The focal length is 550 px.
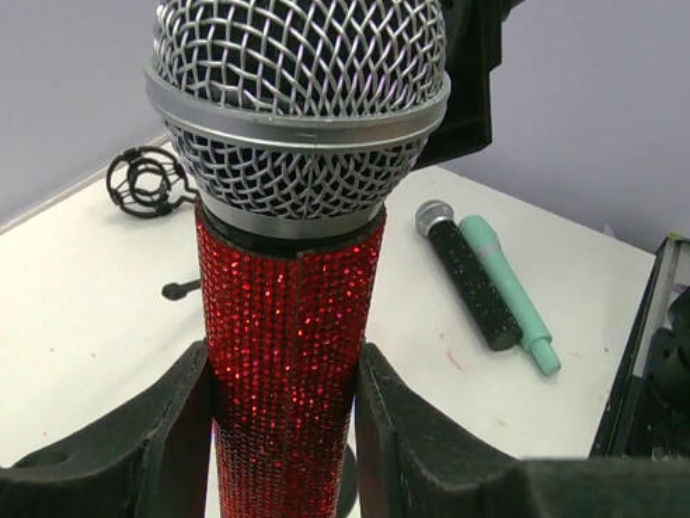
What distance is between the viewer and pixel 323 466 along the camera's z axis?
14.1 cm

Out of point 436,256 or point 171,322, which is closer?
point 171,322

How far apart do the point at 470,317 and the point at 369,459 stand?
57.0cm

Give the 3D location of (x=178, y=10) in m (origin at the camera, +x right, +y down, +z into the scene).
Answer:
(-0.025, -0.037, 0.083)

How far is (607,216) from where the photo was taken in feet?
2.762

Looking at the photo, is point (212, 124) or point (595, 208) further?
point (595, 208)

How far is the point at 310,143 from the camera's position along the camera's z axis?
0.268 feet

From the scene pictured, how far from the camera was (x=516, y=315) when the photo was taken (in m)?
0.630

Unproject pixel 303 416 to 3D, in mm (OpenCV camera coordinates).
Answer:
(-10, 36, 125)

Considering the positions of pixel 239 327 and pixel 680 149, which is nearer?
pixel 239 327

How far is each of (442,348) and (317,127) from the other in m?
0.557

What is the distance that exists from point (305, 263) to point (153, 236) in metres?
0.640

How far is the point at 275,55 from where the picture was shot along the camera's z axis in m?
0.079

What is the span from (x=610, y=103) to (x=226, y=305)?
77.9 cm

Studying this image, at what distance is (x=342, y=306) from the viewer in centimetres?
11.2

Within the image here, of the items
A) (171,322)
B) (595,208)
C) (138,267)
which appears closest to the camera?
(171,322)

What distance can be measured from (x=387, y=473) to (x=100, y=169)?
821 mm

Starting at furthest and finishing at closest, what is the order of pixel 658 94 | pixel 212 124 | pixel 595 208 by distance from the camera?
pixel 595 208, pixel 658 94, pixel 212 124

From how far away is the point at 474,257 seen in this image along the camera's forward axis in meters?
0.686

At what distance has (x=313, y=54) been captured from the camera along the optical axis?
0.079 metres

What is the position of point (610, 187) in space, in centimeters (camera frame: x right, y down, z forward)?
(38.2, -10.2, 81.7)

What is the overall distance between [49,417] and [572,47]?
0.756 metres

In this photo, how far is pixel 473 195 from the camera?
840 millimetres
